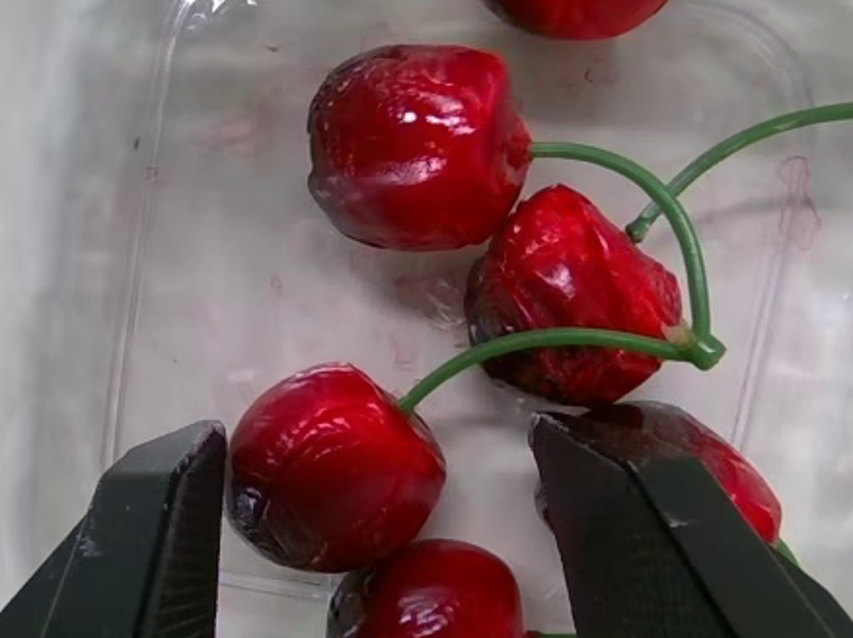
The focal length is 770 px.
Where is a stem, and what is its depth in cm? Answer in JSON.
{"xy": [544, 150], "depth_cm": 11.0}
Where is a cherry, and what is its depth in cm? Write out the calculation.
Pixel: (419, 141)
Opposite edges: (310, 147), (528, 147)
Span in pixels = 528 - 310 = 218 px
Actual span ≈ 2.9 cm
Depth = focal length · actual span / span in pixels = 770 · 2.9 / 218 = 10.2 cm
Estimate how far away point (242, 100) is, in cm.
12.1
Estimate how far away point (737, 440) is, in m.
0.125
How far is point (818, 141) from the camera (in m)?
0.119
